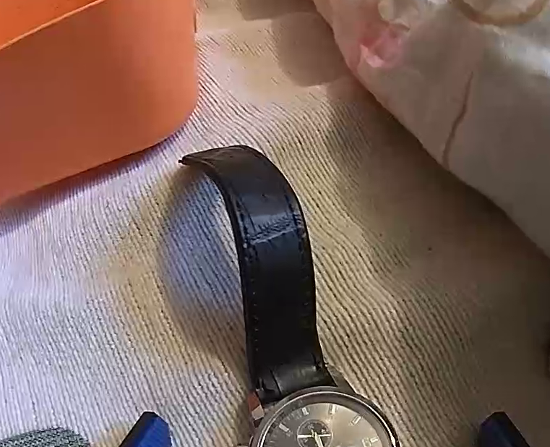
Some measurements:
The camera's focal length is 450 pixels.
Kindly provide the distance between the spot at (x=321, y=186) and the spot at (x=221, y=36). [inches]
4.8 in
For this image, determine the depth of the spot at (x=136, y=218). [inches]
6.0 in
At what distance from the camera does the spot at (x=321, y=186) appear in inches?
5.8 in
